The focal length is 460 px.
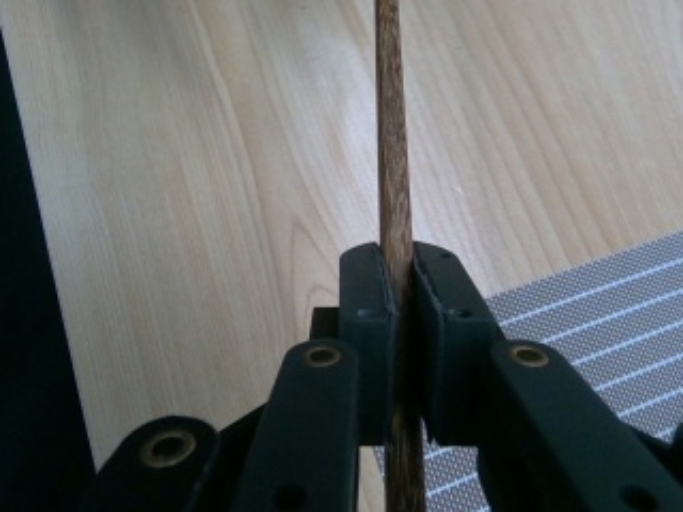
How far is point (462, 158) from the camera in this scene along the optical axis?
0.699 ft

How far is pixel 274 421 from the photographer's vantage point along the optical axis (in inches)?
2.35

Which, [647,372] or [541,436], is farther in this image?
[647,372]

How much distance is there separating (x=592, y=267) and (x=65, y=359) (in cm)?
23.5

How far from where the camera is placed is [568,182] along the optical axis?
214 millimetres

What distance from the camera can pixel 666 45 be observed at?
0.779 feet

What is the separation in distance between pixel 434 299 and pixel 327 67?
0.170m

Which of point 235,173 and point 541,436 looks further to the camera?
point 235,173

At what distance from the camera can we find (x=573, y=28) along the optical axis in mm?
236

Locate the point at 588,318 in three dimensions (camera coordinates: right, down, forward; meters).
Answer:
(0.107, 0.027, 0.198)

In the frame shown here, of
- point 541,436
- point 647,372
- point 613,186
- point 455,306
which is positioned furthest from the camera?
point 613,186

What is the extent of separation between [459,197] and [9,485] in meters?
0.224

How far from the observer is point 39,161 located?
20.1cm

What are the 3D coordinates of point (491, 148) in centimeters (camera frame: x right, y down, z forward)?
(7.1, -5.1, 21.5)

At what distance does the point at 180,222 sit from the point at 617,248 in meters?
0.195

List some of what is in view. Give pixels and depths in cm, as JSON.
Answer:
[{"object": "chopstick", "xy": [393, 161], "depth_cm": 12.0}]

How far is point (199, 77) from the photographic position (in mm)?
216

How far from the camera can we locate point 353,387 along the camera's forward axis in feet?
0.218
